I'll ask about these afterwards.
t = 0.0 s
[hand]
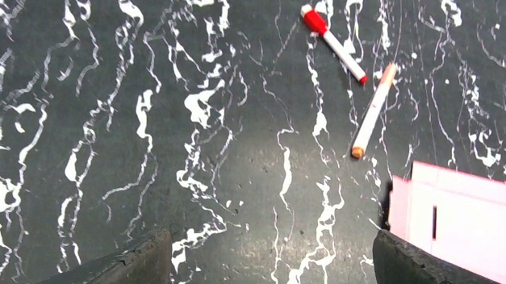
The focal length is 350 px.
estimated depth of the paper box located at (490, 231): 35.2cm
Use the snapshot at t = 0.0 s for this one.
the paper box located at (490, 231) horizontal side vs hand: right
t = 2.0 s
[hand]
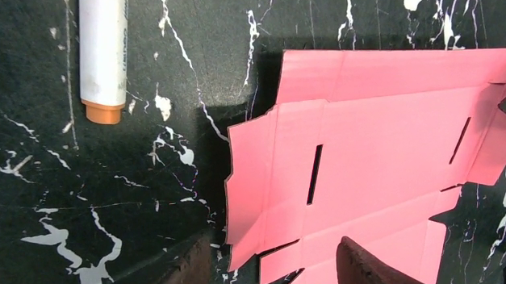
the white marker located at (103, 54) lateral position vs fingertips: 4.9cm to the left
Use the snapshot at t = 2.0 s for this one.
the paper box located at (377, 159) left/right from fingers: 5.8cm to the right
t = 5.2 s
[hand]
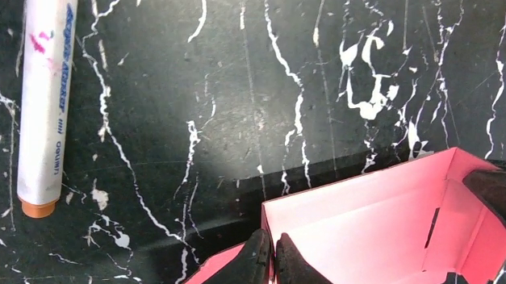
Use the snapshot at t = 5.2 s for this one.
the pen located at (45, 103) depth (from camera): 11.0cm
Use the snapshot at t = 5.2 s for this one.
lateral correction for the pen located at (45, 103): left
